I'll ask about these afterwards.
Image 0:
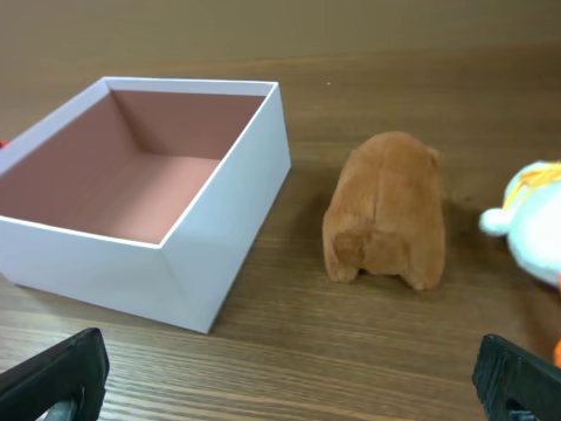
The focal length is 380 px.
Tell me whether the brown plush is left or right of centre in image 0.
right
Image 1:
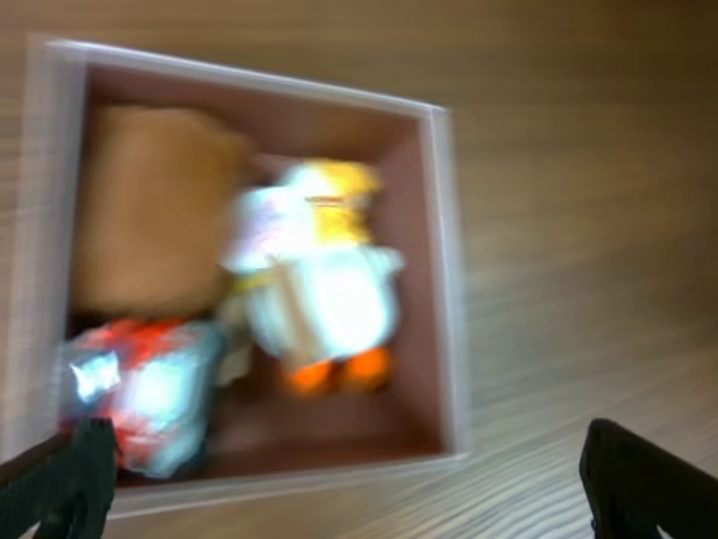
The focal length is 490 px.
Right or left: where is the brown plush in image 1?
left
